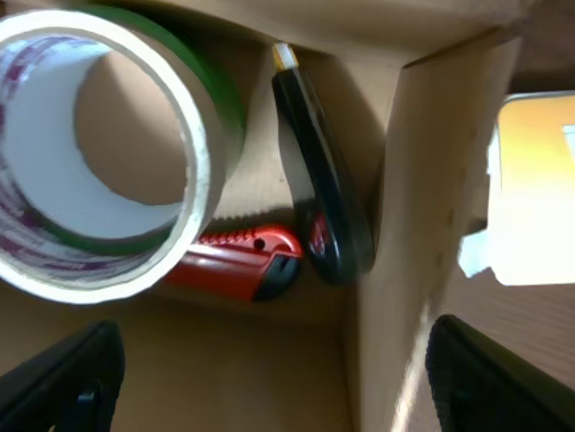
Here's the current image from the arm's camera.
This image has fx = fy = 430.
Query: Is the black pen seen at (310, 182) placed to the right of the hand? Reply YES or NO.
Result: YES
Query: If the robot picked up the tape roll seen at (72, 154), which horizontal direction would it need to carry it to reach the black pen seen at (310, 182)?
Result: right
